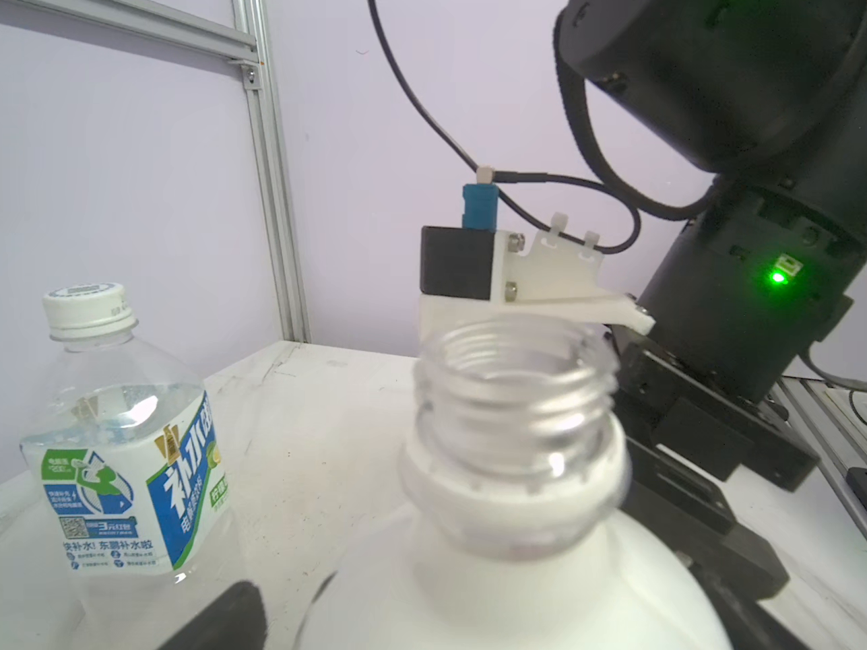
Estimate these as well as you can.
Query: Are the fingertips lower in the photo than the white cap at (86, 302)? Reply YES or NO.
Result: YES
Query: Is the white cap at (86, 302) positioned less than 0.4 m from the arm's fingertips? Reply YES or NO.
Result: YES
